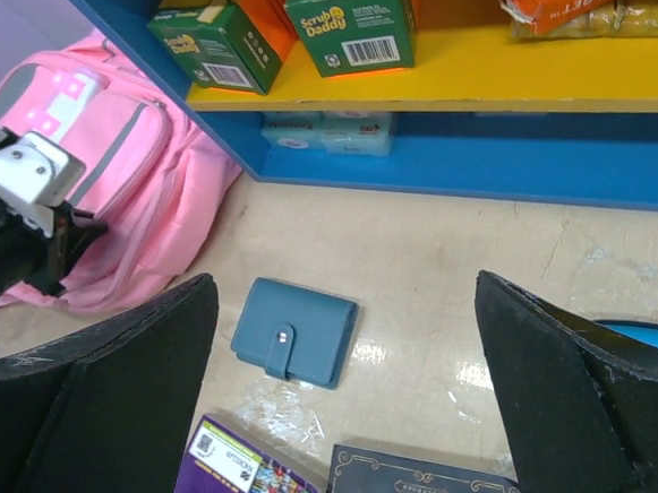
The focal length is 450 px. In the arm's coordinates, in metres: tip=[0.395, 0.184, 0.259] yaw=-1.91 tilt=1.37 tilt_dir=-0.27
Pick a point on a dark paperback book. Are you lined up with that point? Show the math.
Dark paperback book: at (360, 470)
Spot straight below the gripper: (448, 383)
Error right in the image ≈ -0.068 m
Error up in the image ≈ -0.062 m
Image right, in the arm's axes = (cos(yaw), sin(yaw)) = (cos(-1.91), sin(-1.91)) = (-0.333, -0.943)
Image up, in the arm's axes = (-sin(yaw), cos(yaw)) = (0.943, -0.333)
Move = error right · image right + error up · image up = -0.068 · (-0.333, -0.943) + (-0.062) · (0.943, -0.333) = (-0.036, 0.085) m
New position = tip + move = (0.395, 0.184) + (-0.036, 0.085) = (0.359, 0.269) m
Length of the move = √((-0.036)² + 0.085²) = 0.092 m
Lined up (within 0.02 m)? 0.092 ≥ 0.02, so no
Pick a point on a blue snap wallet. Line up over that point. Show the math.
Blue snap wallet: at (292, 334)
Spot straight below the gripper: (448, 383)
Error right in the image ≈ -0.127 m
Error up in the image ≈ 0.044 m
Image right, in the arm's axes = (cos(yaw), sin(yaw)) = (cos(-1.91), sin(-1.91)) = (-0.333, -0.943)
Image up, in the arm's axes = (-sin(yaw), cos(yaw)) = (0.943, -0.333)
Move = error right · image right + error up · image up = -0.127 · (-0.333, -0.943) + 0.044 · (0.943, -0.333) = (0.084, 0.105) m
New position = tip + move = (0.395, 0.184) + (0.084, 0.105) = (0.479, 0.289) m
Length of the move = √(0.084² + 0.105²) = 0.134 m
Lined up before the move (within 0.02 m)? 0.134 ≥ 0.02, so no
